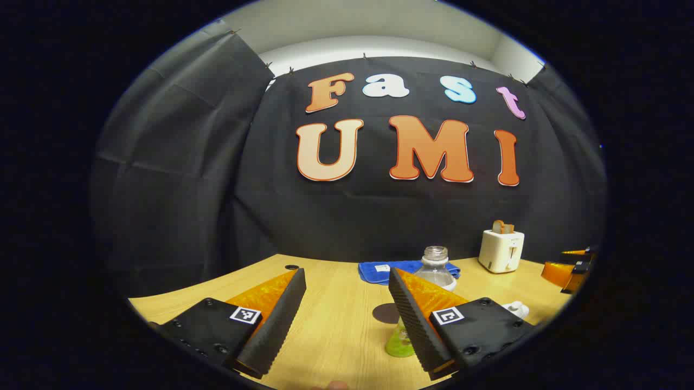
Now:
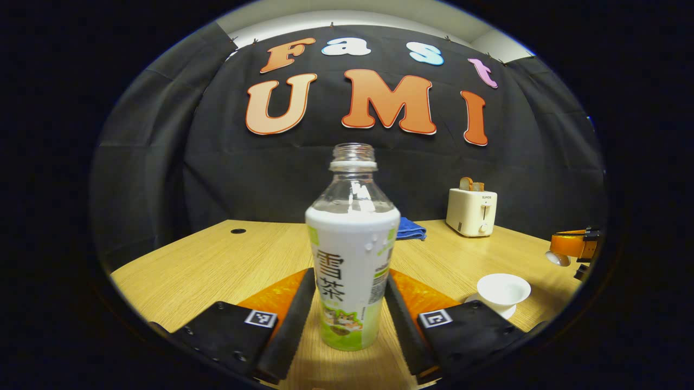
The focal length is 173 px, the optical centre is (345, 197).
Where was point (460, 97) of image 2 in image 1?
[494, 137]
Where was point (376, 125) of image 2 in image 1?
[420, 176]
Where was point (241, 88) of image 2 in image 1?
[288, 127]
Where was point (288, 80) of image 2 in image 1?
[336, 125]
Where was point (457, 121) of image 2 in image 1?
[492, 164]
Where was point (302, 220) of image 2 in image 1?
[352, 260]
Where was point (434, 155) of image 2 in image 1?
[470, 200]
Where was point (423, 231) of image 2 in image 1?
[457, 270]
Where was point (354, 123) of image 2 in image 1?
[401, 175]
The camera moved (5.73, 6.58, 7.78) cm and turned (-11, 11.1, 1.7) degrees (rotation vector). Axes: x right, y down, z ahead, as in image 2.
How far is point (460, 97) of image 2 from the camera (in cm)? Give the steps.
Same point in image 1: (494, 137)
Lens distortion: too large to triangulate
Depth by eye ≈ 52.6 cm
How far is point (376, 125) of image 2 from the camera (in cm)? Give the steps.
Same point in image 1: (420, 176)
Lens distortion: too large to triangulate
Depth by eye ≈ 58.8 cm
